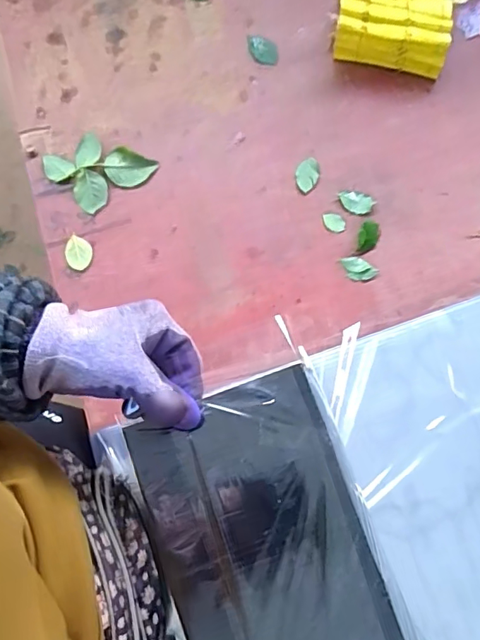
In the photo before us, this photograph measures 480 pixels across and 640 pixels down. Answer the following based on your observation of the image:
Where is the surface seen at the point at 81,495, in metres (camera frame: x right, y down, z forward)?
(-0.114, 0.129, 0.361)

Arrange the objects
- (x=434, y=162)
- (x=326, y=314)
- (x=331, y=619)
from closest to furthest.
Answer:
1. (x=331, y=619)
2. (x=326, y=314)
3. (x=434, y=162)

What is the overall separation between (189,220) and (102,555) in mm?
324

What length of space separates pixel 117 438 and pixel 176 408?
5.78 inches

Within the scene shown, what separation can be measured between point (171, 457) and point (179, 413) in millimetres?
30

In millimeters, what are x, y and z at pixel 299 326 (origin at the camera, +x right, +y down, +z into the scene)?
(57, 9, 481)

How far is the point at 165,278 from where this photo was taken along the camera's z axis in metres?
0.51

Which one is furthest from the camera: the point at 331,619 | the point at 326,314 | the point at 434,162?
the point at 434,162

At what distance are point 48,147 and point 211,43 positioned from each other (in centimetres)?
20.6

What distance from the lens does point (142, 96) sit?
1.850 feet

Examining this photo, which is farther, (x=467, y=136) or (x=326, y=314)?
(x=467, y=136)

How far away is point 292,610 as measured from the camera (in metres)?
0.29

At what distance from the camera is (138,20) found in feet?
1.96

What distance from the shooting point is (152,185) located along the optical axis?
0.54m

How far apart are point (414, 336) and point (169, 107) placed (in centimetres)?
34.3

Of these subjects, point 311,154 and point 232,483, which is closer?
point 232,483

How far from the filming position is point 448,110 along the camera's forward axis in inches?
21.60

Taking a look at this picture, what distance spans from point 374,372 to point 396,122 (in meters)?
0.27

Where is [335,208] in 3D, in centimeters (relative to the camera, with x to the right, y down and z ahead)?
(9.6, -10.7, 51.5)

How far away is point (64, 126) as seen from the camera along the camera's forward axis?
0.56m

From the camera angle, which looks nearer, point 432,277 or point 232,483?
point 232,483

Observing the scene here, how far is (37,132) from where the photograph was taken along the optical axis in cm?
55.6

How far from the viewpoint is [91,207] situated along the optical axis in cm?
52.3
